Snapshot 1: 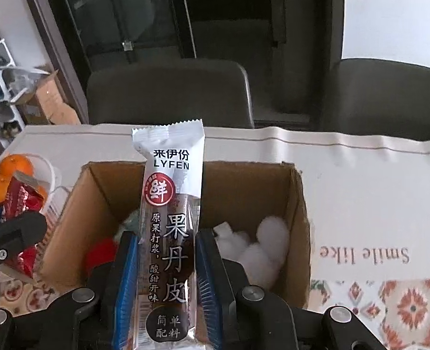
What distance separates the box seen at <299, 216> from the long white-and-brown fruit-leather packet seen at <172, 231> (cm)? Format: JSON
{"estimate_cm": 17.4}

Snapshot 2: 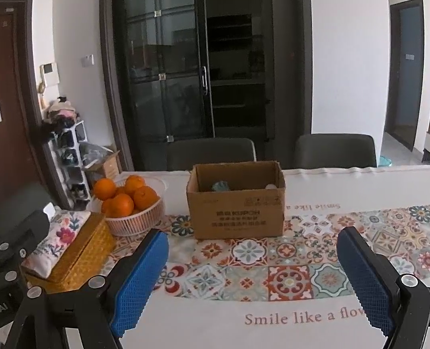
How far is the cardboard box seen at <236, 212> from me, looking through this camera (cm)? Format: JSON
{"estimate_cm": 58.1}

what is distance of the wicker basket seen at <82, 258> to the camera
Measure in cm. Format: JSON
{"estimate_cm": 49.3}

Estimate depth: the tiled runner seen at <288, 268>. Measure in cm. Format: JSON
{"estimate_cm": 51.2}

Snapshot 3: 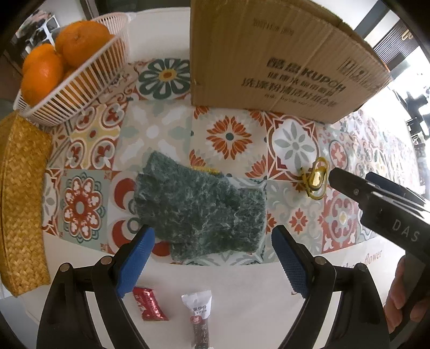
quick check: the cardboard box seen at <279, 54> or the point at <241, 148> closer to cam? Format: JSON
{"estimate": "cardboard box seen at <279, 54>"}

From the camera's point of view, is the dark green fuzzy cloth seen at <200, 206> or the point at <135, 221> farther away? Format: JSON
{"estimate": "point at <135, 221>"}

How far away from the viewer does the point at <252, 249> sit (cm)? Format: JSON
{"estimate_cm": 15.5}

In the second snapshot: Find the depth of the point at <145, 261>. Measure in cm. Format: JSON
{"estimate_cm": 10.0}

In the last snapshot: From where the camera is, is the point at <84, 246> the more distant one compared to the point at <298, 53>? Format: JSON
{"estimate": true}

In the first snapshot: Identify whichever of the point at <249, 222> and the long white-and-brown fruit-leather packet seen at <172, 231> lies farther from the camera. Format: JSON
{"estimate": "point at <249, 222>"}

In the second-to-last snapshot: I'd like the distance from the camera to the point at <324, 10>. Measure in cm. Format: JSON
{"estimate_cm": 123.7}

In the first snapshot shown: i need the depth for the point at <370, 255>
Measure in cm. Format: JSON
{"estimate_cm": 36.0}

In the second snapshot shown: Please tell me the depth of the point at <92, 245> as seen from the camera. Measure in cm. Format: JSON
{"estimate_cm": 53.7}

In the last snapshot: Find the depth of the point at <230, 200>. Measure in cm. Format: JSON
{"estimate_cm": 14.8}

